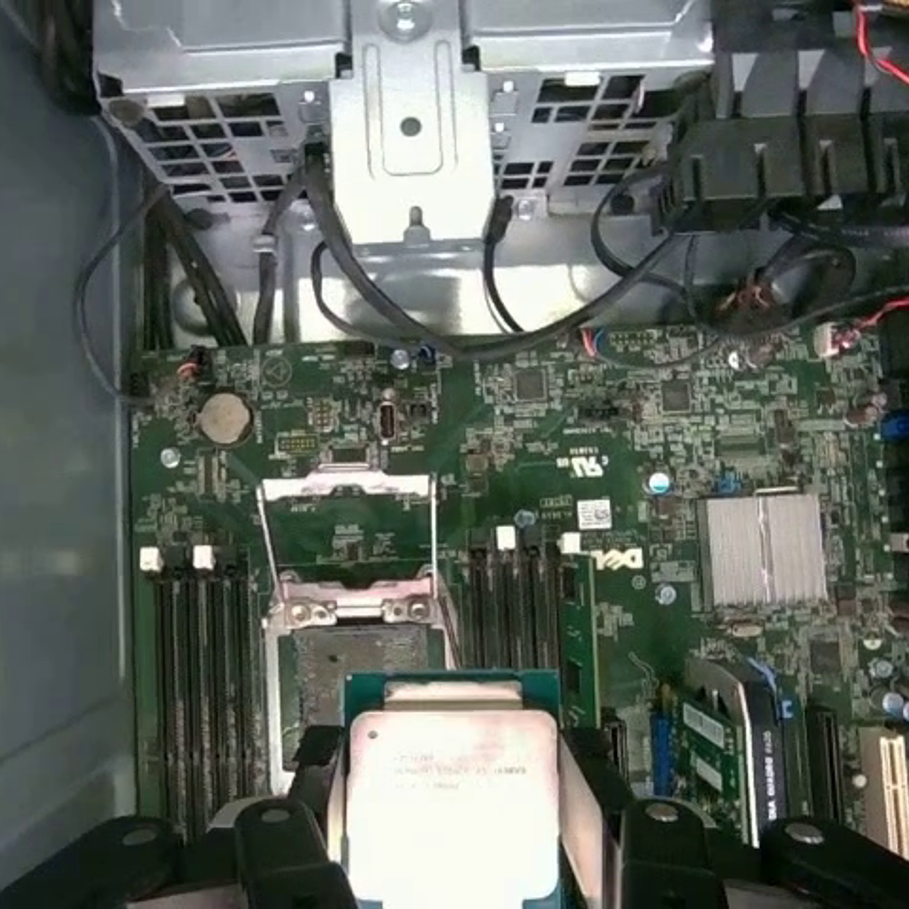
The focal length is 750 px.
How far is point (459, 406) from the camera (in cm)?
30.3
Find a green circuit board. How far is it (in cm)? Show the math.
Position in the image: (570, 464)
Edges: (132, 582), (891, 568)
Span in pixels = sqrt((891 - 132)**2 + (582 - 568)**2) = 759 px
Actual span ~ 30.1 cm
Depth = focal length * actual span / span in pixels = 750 * 30.1 / 759 = 29.7 cm
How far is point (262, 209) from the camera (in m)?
0.321
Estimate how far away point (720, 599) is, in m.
0.284
